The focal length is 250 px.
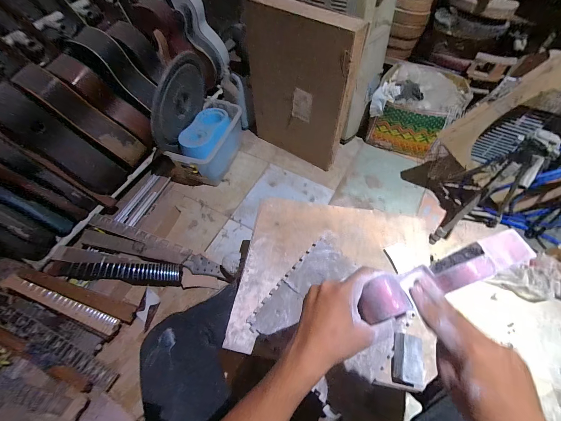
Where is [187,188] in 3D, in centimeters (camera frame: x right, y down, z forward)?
(-49.0, -11.8, 131.9)

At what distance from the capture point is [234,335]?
24.19 inches

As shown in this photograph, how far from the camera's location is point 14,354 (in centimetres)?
91.2

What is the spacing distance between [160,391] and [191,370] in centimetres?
6.2

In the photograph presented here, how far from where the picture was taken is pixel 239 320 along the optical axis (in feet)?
2.07

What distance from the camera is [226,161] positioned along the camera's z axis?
135.8cm

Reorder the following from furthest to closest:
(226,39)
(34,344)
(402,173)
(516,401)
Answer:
(226,39), (402,173), (34,344), (516,401)

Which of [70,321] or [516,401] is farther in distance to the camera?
[70,321]

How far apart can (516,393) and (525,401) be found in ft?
0.03

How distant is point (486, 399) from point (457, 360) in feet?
0.11

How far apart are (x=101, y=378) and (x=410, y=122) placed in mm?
1621

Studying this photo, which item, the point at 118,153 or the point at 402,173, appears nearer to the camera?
the point at 118,153

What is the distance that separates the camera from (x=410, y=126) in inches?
48.12

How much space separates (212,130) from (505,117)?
49.30 inches

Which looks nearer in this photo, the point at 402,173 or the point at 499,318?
the point at 499,318

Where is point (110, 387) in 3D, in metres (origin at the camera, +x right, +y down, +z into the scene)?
(-0.589, 0.612, 0.864)

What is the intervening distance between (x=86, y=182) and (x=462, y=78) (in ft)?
5.95

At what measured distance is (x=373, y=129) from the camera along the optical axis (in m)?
1.32

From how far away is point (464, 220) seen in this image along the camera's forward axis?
3.817 feet

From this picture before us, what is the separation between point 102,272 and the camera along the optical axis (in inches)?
40.32

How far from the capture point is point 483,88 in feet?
4.08

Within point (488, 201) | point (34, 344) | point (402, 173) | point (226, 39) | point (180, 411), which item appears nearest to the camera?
point (180, 411)

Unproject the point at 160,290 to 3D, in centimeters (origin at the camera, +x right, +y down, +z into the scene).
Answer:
(-50.1, 33.4, 103.8)
